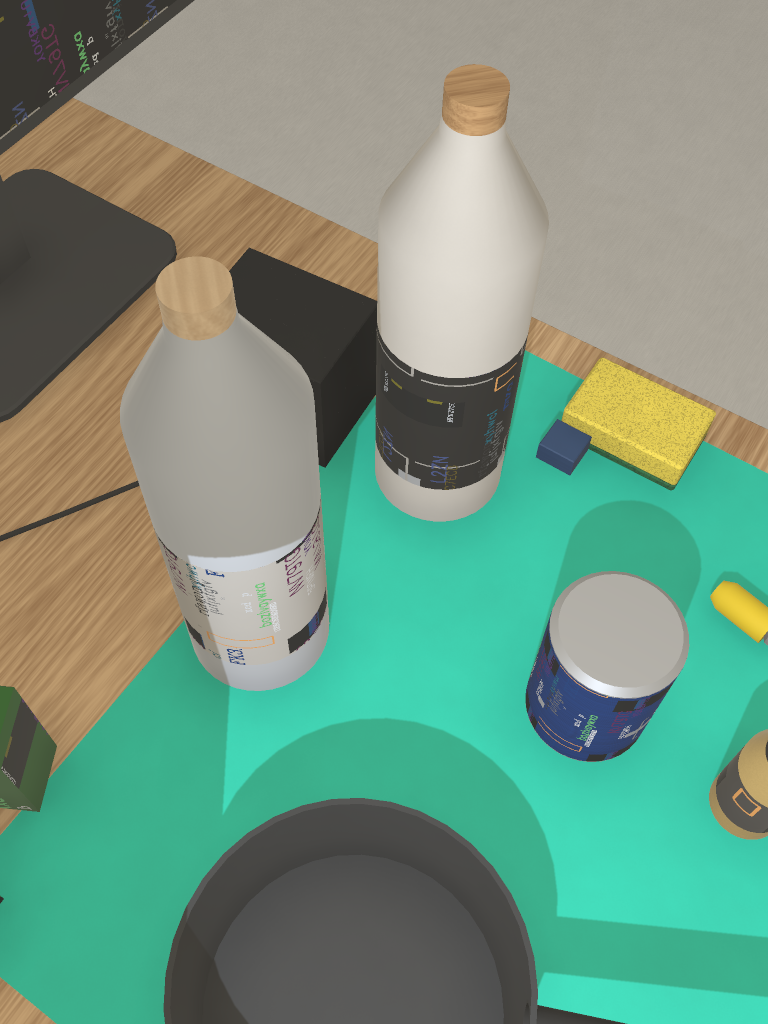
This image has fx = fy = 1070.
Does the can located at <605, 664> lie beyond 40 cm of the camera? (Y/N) Y
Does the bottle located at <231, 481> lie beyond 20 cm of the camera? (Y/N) Y
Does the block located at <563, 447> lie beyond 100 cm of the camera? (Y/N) N
